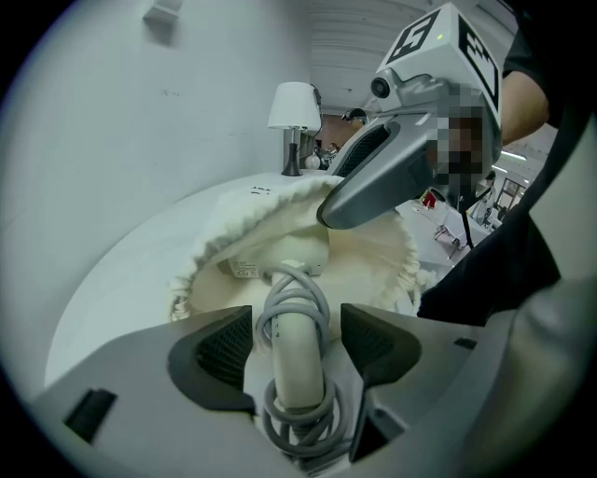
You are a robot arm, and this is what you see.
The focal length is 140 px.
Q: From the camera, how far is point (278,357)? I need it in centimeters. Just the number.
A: 6.9
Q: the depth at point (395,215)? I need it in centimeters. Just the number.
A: 9.7
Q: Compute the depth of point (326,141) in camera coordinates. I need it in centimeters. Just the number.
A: 417.5
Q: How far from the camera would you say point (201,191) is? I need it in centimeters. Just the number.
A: 39.0
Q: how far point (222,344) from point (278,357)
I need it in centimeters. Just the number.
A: 3.7
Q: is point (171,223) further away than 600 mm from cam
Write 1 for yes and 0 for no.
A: 0
